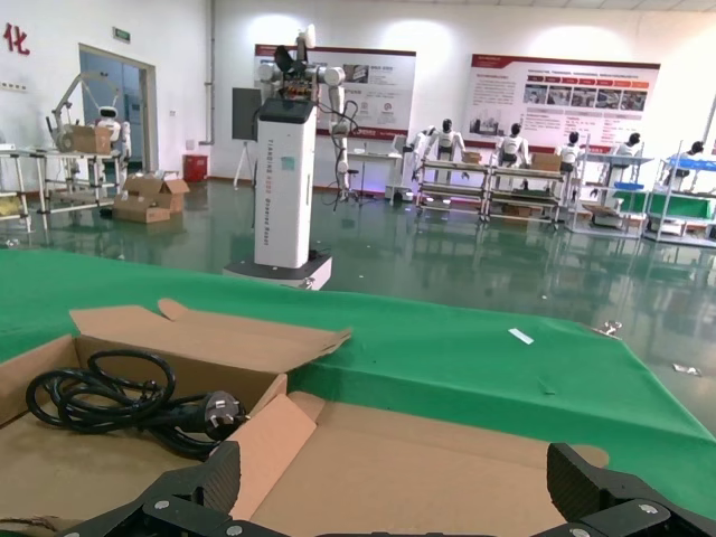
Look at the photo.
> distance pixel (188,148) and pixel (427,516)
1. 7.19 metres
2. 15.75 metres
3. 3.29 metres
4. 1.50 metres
1. 7.19 metres
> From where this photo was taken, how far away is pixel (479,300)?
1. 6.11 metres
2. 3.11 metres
2. 3.11 metres
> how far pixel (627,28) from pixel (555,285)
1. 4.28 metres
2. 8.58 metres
1. 4.28 metres
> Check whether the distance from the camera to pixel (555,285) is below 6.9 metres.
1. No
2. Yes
2. Yes
